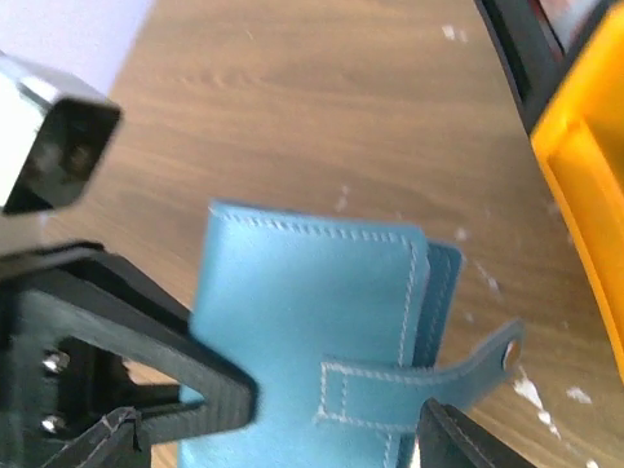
Prompt: What's the distance from my viewpoint to point (499, 88)?
Response: 11.2in.

Prompt: How far away from the viewer does point (57, 176) sit?
Response: 6.3in.

Prompt: Give me the depth of point (273, 286).
Response: 5.7in.

Prompt: what is distance between point (499, 88) and point (181, 4)
Response: 17.1in.

